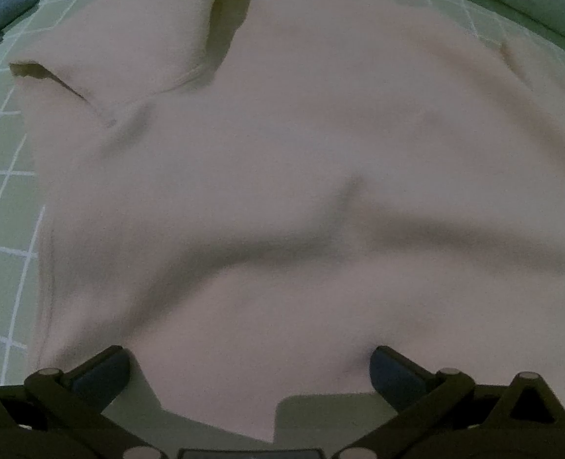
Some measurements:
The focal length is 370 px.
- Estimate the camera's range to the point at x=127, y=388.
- Around 5.1 inches
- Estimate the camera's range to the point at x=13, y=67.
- Around 7.6 inches
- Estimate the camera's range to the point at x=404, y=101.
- Around 7.7 inches
